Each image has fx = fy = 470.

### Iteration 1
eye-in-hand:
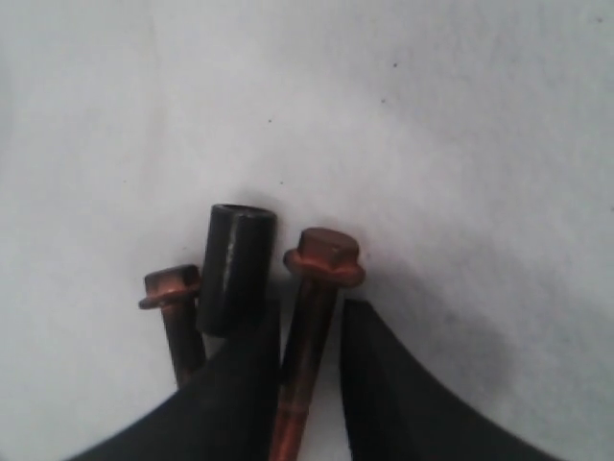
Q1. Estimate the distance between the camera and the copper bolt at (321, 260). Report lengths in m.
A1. 0.101 m

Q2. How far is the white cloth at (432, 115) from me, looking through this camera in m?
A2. 0.109 m

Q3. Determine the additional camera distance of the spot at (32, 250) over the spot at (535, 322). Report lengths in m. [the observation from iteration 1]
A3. 0.068 m

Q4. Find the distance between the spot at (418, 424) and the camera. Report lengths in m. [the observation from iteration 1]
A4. 0.066 m


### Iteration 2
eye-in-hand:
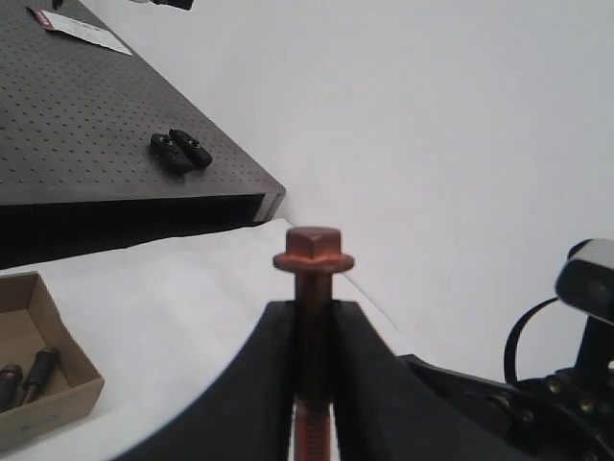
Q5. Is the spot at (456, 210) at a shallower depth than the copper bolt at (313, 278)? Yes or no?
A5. no

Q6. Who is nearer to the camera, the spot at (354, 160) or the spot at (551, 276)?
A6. the spot at (551, 276)

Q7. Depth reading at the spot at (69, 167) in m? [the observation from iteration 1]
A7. 0.160 m

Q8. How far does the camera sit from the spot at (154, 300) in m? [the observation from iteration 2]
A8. 0.608 m

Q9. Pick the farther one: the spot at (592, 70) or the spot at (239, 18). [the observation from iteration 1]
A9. the spot at (239, 18)

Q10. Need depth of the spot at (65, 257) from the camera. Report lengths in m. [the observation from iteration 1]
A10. 0.162 m

